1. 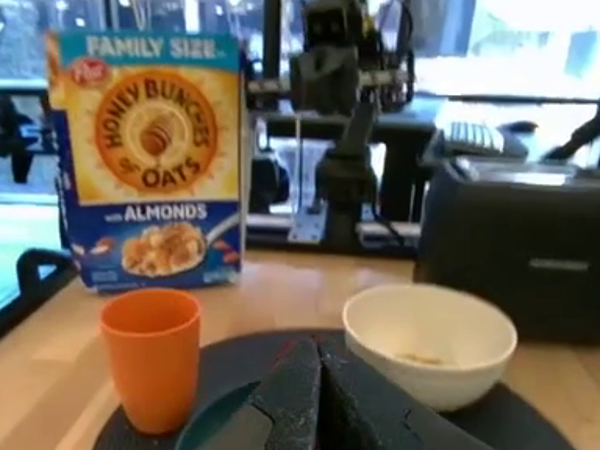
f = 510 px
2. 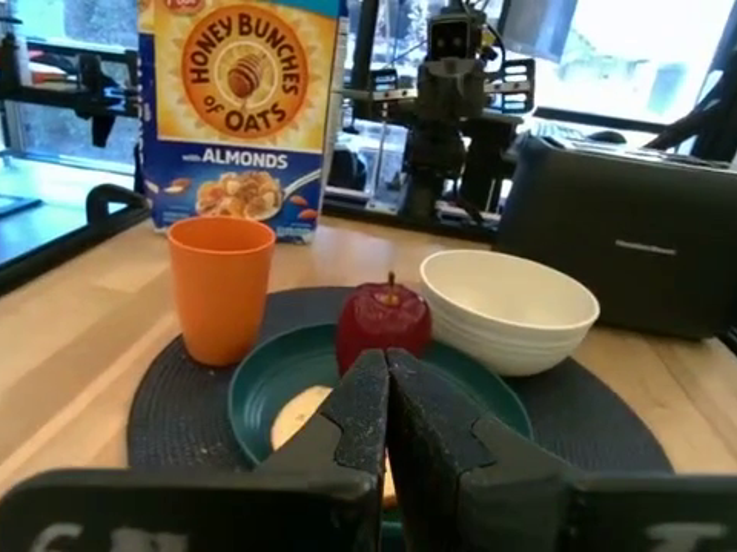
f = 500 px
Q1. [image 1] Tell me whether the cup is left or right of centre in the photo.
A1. left

